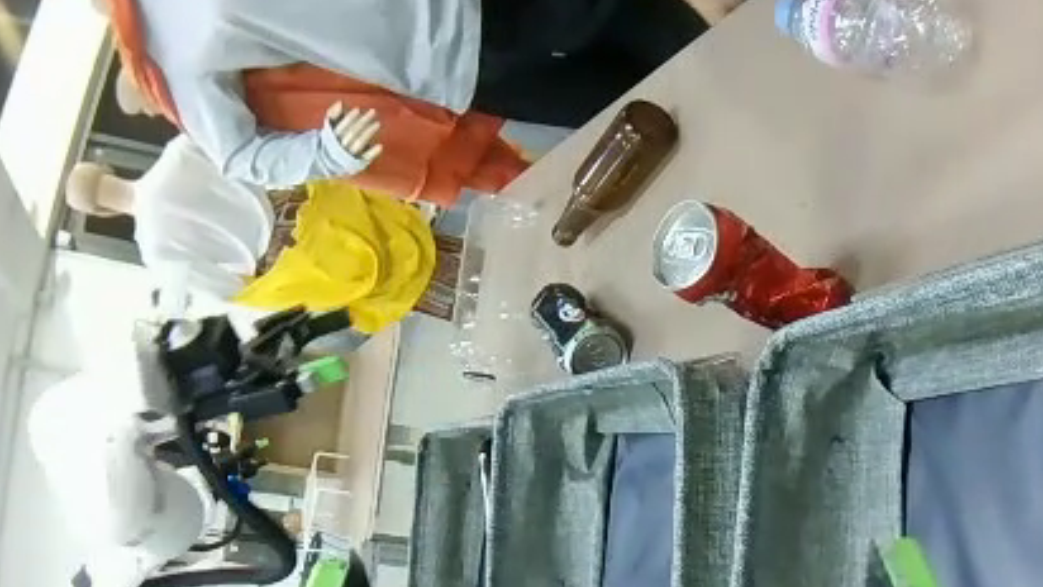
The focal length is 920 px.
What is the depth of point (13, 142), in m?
4.25
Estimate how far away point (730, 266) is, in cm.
48.9
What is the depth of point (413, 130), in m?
1.41
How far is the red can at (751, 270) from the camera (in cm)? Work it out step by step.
Actual size ≈ 4.6 cm
Edge pixels: (737, 313), (763, 236)
Size in the image = √((763 - 737)² + (313 - 236)²) = 81 px
Depth = focal length × actual size / size in the image = 920 × 4.6 / 81 = 52.2 cm
